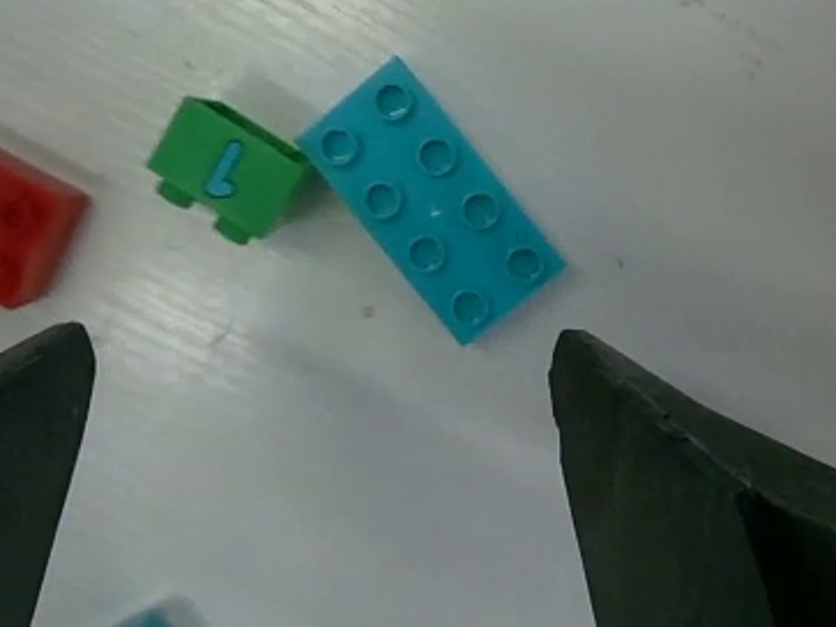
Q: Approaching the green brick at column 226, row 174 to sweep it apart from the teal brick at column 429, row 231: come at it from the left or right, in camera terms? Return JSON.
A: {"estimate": "right"}
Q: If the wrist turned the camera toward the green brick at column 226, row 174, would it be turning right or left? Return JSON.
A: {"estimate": "left"}
